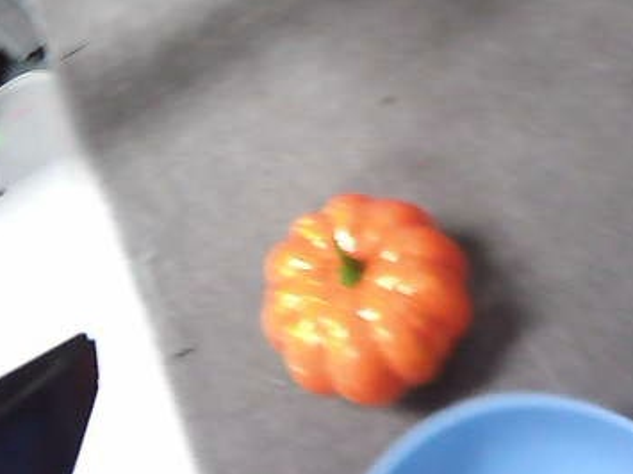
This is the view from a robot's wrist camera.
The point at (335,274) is 4.9 cm above the table.
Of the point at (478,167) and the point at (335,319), the point at (335,319) is higher.
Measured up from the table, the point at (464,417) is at 5.2 cm.
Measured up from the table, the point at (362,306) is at 4.9 cm.
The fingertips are 20.7 cm off the table.
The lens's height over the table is 32.4 cm.
